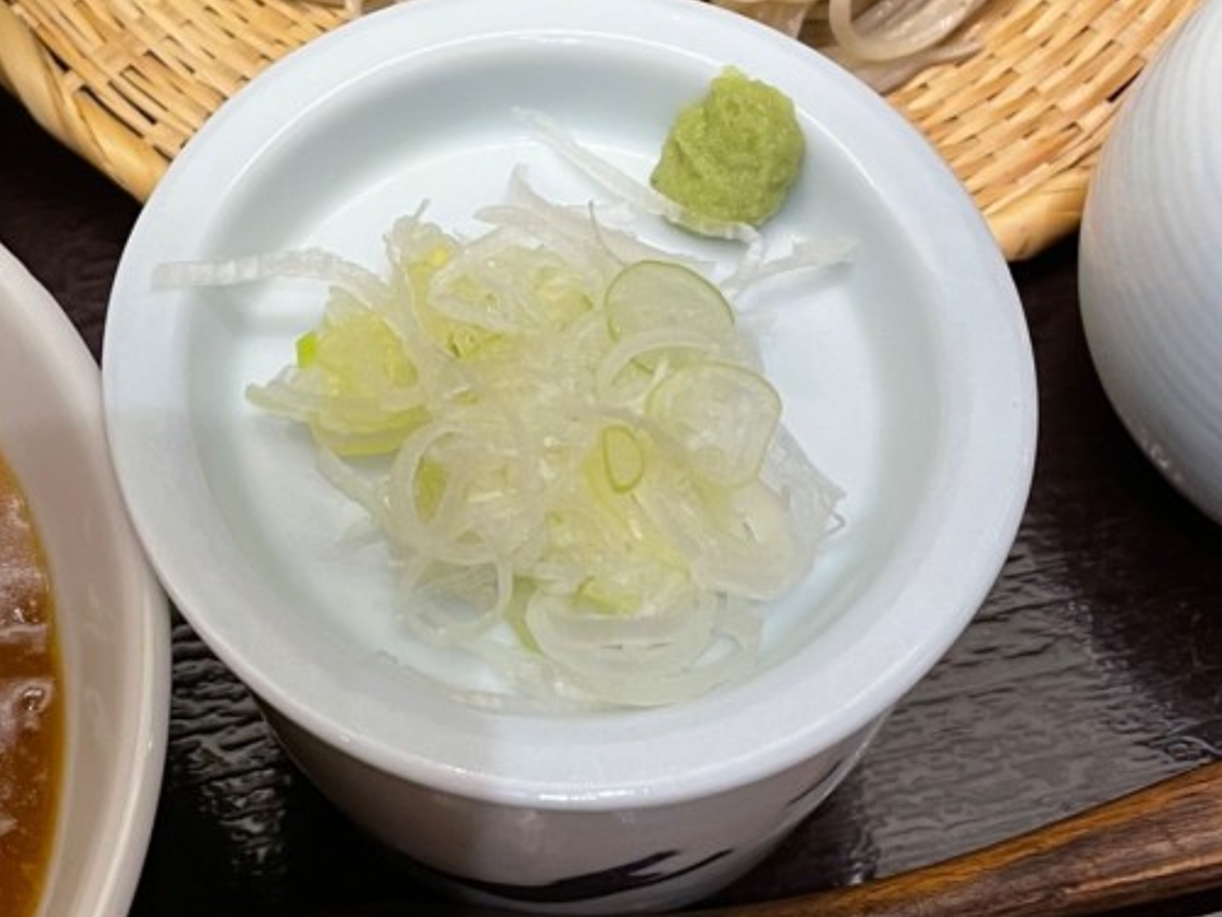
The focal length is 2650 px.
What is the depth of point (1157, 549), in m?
0.295
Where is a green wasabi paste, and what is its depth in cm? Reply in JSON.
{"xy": [732, 152], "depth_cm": 26.9}
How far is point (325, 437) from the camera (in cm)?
26.5
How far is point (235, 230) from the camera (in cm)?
27.1
